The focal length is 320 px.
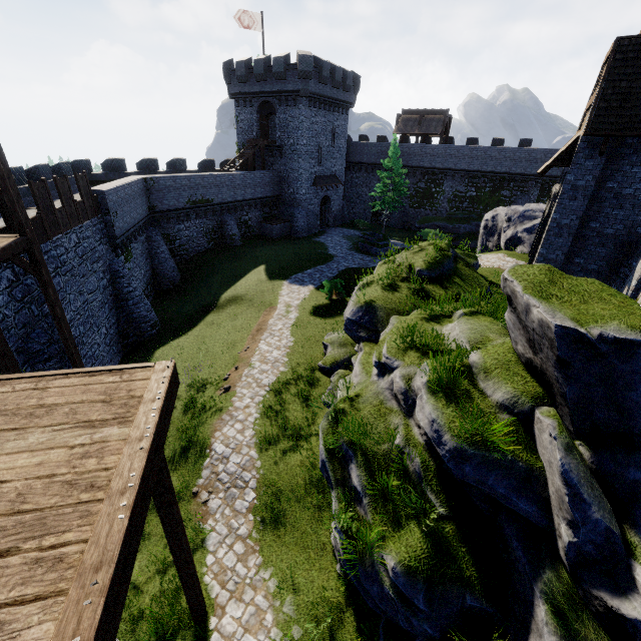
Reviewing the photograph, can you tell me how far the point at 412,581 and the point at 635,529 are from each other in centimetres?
321

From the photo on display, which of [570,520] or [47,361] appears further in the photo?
[47,361]

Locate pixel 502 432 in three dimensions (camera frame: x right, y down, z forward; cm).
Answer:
(287, 177, 507)

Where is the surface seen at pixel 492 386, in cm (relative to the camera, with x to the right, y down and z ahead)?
(327, 125, 611)

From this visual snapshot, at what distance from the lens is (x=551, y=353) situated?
16.3 feet

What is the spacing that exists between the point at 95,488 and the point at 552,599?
6.03m

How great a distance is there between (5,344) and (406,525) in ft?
36.0

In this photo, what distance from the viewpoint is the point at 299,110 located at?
3294 centimetres

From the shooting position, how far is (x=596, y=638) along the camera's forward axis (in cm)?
408

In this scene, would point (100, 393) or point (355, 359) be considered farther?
point (355, 359)

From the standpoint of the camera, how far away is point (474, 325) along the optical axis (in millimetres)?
7938

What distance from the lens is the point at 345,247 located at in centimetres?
3347

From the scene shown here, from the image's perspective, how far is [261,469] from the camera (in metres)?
10.2

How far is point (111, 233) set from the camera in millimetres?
18531

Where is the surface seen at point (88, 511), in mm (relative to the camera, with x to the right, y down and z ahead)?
(-2418, 1989, 3342)

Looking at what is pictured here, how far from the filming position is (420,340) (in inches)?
315

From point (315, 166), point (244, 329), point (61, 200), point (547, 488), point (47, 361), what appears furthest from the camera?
point (315, 166)

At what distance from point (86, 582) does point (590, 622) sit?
5970 millimetres

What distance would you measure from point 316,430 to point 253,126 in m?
36.7

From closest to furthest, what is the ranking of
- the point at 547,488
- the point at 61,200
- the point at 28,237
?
the point at 547,488, the point at 28,237, the point at 61,200

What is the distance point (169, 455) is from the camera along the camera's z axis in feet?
37.8

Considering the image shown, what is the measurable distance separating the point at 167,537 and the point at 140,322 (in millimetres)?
17504
